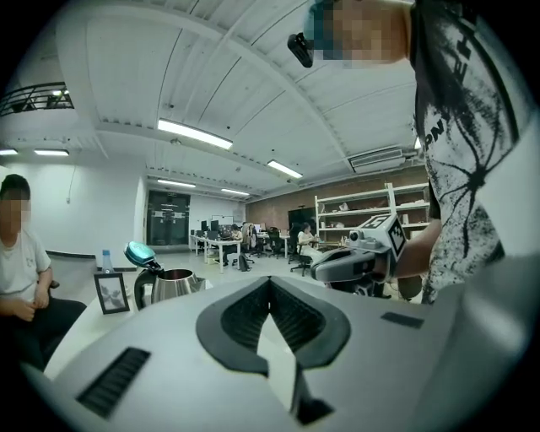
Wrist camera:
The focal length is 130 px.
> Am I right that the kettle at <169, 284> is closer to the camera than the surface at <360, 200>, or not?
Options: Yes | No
Yes
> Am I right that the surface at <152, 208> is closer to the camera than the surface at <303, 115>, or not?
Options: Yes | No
No
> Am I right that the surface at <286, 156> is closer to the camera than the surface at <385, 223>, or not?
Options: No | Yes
No
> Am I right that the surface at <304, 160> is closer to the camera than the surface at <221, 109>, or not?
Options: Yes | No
No
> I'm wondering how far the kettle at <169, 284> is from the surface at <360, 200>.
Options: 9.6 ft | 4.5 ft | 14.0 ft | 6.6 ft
14.0 ft
